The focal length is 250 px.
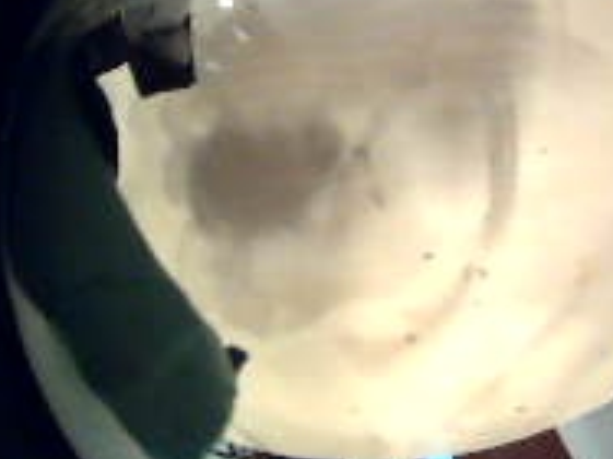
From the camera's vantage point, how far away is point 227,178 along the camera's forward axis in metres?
0.146

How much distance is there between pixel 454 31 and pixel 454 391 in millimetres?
246

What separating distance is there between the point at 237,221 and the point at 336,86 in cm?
9.1

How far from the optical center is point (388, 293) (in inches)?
5.38

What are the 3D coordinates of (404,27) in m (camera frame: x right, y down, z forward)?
(0.033, -0.091, 0.085)

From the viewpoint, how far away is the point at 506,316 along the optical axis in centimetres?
11.6

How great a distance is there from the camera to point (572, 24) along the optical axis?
1.73 inches

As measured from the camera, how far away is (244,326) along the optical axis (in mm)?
188

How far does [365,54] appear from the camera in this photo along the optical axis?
9.6 centimetres

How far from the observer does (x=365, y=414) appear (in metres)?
0.196

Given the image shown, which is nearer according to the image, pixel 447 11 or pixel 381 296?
pixel 447 11

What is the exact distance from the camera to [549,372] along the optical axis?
122mm

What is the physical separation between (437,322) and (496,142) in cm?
11.3

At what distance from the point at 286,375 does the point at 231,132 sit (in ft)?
0.577

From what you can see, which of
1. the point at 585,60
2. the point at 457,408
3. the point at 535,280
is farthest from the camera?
the point at 457,408

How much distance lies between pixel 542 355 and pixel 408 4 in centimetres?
25.2

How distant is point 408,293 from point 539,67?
0.143 meters

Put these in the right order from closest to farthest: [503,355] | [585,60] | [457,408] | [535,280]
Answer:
[585,60] < [535,280] < [503,355] < [457,408]

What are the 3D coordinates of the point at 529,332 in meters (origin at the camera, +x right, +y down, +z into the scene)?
(0.139, 0.081, 0.115)

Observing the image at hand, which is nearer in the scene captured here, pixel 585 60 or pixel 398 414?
pixel 585 60

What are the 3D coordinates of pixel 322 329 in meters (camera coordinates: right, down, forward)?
(0.007, 0.064, 0.163)

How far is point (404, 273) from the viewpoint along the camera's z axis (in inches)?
5.05

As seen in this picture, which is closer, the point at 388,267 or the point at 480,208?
the point at 480,208
